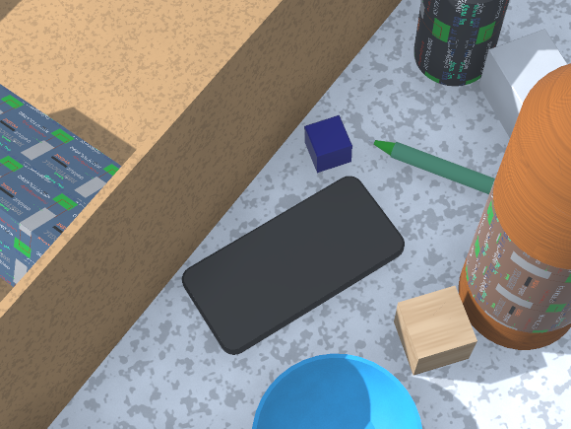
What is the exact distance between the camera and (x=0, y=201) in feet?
2.030

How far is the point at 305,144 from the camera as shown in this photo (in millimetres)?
743

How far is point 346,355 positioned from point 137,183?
187 mm

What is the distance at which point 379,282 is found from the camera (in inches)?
27.28

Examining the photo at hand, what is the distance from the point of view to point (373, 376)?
636mm

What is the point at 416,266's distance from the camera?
2.287ft

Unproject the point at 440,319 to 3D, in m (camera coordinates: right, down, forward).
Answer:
(0.105, 0.071, 0.636)

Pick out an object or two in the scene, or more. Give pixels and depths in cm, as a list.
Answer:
- jar (464, 4): 66.2 cm
- block (328, 143): 71.2 cm
- phone (291, 264): 69.3 cm

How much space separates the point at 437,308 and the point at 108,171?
25.2 cm

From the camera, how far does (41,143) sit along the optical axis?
0.674m

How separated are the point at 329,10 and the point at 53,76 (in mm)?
250

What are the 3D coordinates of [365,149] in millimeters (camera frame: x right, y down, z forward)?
(63, -51, 741)

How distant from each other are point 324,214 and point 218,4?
8.66 inches

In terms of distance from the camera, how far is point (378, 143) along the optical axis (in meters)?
0.732

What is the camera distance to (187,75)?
77.3 centimetres
